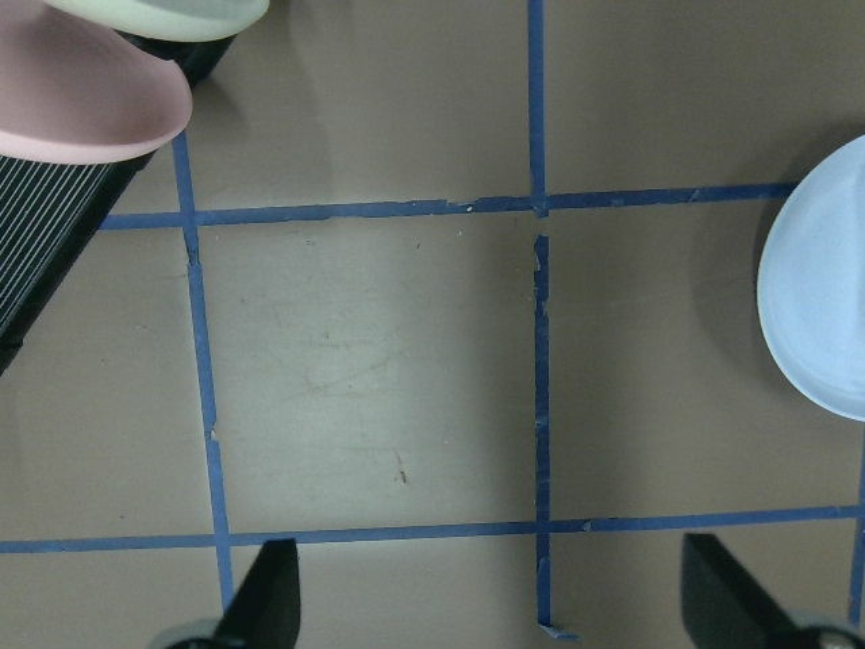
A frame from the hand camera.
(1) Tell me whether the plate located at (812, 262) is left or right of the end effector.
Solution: From what I can see, right.
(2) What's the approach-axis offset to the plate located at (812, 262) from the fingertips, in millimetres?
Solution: Roughly 282 millimetres.
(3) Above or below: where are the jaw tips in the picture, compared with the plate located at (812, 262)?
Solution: The jaw tips appear below the plate located at (812, 262) in the picture.
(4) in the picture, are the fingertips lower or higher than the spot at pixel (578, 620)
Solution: In the picture, the fingertips appear higher than the spot at pixel (578, 620).
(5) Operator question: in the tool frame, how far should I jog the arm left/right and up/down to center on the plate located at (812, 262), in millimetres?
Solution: You'd move 245 millimetres to the right and 70 millimetres up.
